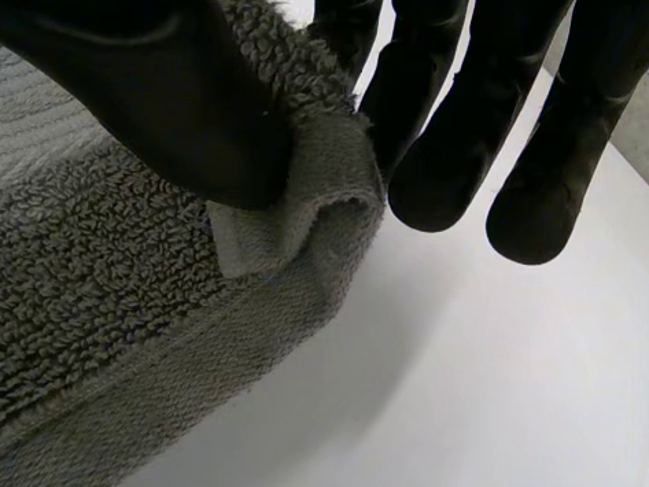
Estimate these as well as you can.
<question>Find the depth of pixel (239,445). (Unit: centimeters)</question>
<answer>~14.1 cm.</answer>
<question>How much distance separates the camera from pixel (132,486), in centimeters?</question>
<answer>~11.7 cm.</answer>
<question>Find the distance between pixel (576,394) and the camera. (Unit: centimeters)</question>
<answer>~23.8 cm.</answer>
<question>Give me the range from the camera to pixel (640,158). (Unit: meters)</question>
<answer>~0.508 m.</answer>
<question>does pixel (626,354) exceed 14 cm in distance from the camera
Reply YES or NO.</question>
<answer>YES.</answer>
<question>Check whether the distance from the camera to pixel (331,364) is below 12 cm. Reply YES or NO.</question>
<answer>NO.</answer>
